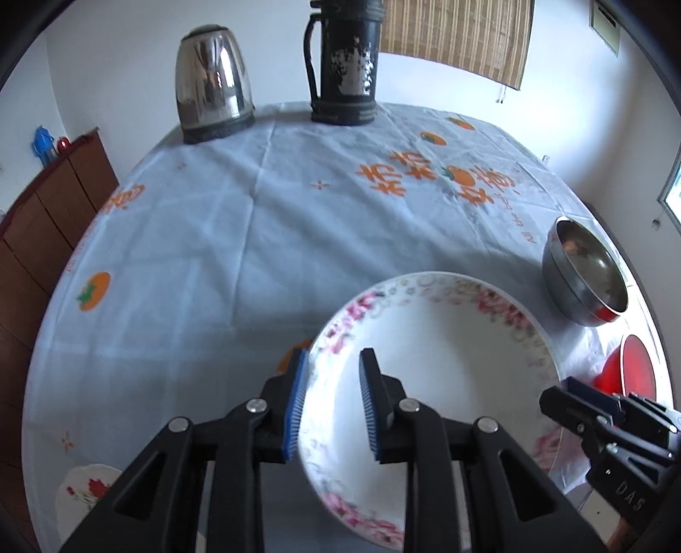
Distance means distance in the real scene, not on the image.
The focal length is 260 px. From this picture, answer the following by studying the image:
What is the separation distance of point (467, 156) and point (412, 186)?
0.657ft

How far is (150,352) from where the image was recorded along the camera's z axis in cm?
16.6

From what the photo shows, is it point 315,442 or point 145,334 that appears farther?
point 145,334

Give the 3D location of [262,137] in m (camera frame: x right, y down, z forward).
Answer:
(-0.122, -0.267, 0.385)

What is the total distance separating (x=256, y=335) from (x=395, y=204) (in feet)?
0.656

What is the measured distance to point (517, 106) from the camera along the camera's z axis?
4.156ft

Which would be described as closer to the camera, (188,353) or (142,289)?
(188,353)

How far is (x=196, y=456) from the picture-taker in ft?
0.199

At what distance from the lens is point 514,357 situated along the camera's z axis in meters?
0.147

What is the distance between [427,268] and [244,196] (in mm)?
216

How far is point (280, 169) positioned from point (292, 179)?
0.034 m

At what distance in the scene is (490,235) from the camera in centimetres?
25.2

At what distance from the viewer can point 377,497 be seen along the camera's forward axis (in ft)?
0.369

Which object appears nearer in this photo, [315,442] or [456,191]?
[315,442]

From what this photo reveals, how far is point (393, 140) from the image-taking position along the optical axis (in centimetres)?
38.7

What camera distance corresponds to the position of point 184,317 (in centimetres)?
18.5

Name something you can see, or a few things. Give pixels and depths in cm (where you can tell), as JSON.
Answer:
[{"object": "steel bowl", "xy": [588, 277]}, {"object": "flowered plate", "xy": [85, 489]}, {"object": "kettle", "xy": [213, 81], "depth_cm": 31.8}, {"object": "wooden cabinet", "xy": [43, 213]}, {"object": "red plastic bowl", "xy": [634, 366]}]

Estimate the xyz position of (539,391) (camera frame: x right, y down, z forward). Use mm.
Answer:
(140, 68, 126)
